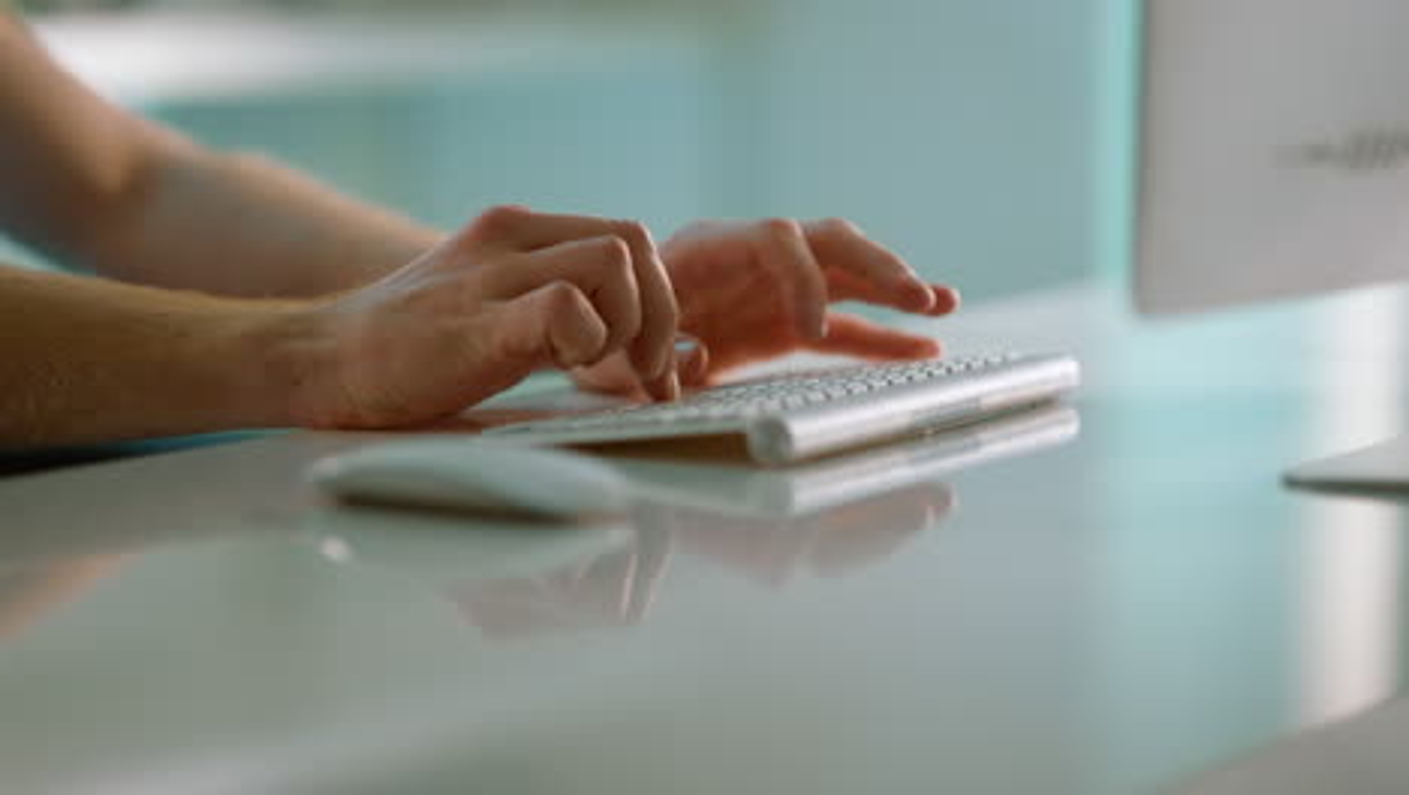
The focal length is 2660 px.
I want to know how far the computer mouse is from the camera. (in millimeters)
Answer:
928
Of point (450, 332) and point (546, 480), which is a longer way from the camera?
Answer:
point (450, 332)
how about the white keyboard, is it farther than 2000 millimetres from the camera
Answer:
Nope.
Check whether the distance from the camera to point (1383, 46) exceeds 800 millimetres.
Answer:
Yep.
